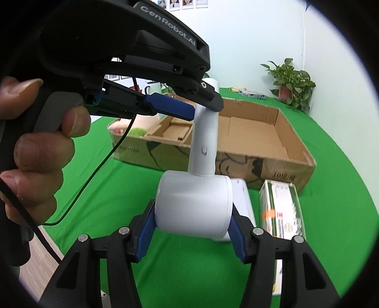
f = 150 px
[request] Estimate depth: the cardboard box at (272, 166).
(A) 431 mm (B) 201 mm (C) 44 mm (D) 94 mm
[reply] B
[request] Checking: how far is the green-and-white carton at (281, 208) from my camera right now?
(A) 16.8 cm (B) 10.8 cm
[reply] A
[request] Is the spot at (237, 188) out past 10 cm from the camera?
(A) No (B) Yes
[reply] B
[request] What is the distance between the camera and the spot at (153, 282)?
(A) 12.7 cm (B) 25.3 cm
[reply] A
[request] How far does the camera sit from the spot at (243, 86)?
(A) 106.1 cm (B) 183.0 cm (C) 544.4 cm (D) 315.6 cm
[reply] A
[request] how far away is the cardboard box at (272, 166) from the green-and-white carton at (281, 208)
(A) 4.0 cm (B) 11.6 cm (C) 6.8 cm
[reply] C
